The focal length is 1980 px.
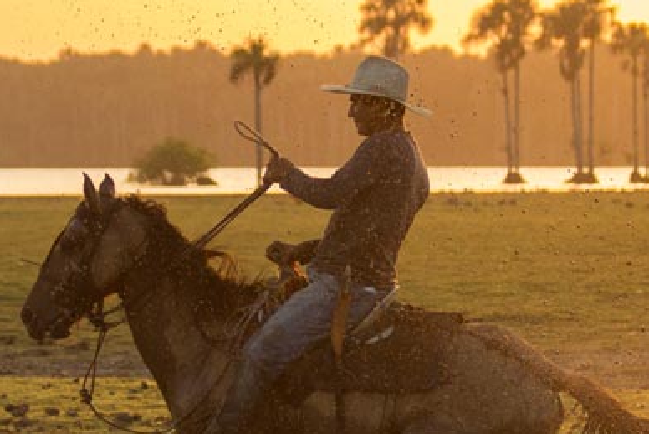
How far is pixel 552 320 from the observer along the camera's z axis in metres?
31.7

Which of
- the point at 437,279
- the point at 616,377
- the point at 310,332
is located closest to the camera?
the point at 310,332

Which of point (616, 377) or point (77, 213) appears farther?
point (616, 377)

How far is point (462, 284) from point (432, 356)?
85.0ft

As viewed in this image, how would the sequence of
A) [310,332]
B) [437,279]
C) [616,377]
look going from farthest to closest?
[437,279] > [616,377] > [310,332]

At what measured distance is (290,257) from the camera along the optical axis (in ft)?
39.7

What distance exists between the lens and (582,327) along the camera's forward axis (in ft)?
101

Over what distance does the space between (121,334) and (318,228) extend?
2516cm

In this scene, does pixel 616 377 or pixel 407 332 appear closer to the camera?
pixel 407 332

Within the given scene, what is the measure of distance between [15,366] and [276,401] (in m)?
16.2

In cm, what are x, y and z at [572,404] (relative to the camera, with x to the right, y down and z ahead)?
(269, 203, 2129)

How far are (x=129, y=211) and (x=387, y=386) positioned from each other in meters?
1.97

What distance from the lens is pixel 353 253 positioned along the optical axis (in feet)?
38.5

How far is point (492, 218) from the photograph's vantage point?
2447 inches

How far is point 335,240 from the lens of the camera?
1169 centimetres

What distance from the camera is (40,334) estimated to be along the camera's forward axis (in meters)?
12.4

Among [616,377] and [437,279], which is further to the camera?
[437,279]

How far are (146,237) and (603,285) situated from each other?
25709 millimetres

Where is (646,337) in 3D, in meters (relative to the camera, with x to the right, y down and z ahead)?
(4.87, 1.81, 29.67)

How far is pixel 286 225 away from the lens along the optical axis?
57312mm

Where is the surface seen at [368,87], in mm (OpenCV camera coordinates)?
(256, -737, 11414)

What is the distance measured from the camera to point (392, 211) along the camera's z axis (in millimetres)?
11659

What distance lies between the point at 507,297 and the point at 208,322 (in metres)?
23.2
